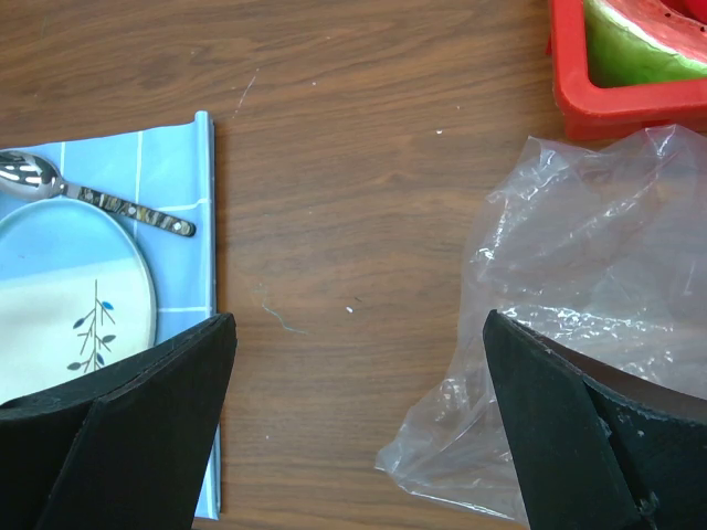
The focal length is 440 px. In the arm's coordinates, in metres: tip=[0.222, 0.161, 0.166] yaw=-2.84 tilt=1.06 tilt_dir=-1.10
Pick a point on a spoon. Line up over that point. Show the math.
Spoon: pixel (30, 177)
Spot straight below the gripper: (424, 333)
Offset right in the picture ≈ -0.326 m
Offset up in the picture ≈ 0.132 m
Picture right, in the arm's axes = (cos(yaw), sin(yaw)) = (cos(-2.84), sin(-2.84)) = (-0.955, -0.297)
Picture up, in the arm's axes = (-sin(yaw), cos(yaw)) = (0.297, -0.955)
Move = offset right · picture right + offset up · picture up = -0.326 · (-0.955, -0.297) + 0.132 · (0.297, -0.955) = (0.351, -0.029) m
Target = tip + move = (0.222, 0.161) + (0.351, -0.029) = (0.573, 0.132) m
Distance to move = √(0.351² + (-0.029)²) = 0.352 m
Lined up already (within 0.02 m)? 0.352 ≥ 0.02, so no
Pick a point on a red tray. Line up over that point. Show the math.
Red tray: pixel (598, 113)
Spot straight below the gripper: (424, 333)
Offset right in the picture ≈ 0.097 m
Offset up in the picture ≈ 0.101 m
Picture right, in the arm's axes = (cos(yaw), sin(yaw)) = (cos(-2.84), sin(-2.84)) = (-0.955, -0.297)
Picture up, in the arm's axes = (-sin(yaw), cos(yaw)) = (0.297, -0.955)
Move = offset right · picture right + offset up · picture up = 0.097 · (-0.955, -0.297) + 0.101 · (0.297, -0.955) = (-0.063, -0.125) m
Target = tip + move = (0.222, 0.161) + (-0.063, -0.125) = (0.159, 0.036) m
Distance to move = √((-0.063)² + (-0.125)²) = 0.140 m
Lined up already (within 0.02 m)? 0.140 ≥ 0.02, so no
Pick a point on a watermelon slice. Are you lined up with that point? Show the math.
Watermelon slice: pixel (642, 43)
Spot straight below the gripper: (424, 333)
Offset right in the picture ≈ 0.129 m
Offset up in the picture ≈ 0.153 m
Picture right, in the arm's axes = (cos(yaw), sin(yaw)) = (cos(-2.84), sin(-2.84)) = (-0.955, -0.297)
Picture up, in the arm's axes = (-sin(yaw), cos(yaw)) = (0.297, -0.955)
Move = offset right · picture right + offset up · picture up = 0.129 · (-0.955, -0.297) + 0.153 · (0.297, -0.955) = (-0.078, -0.184) m
Target = tip + move = (0.222, 0.161) + (-0.078, -0.184) = (0.144, -0.023) m
Distance to move = √((-0.078)² + (-0.184)²) = 0.200 m
Lined up (within 0.02 m)? 0.200 ≥ 0.02, so no
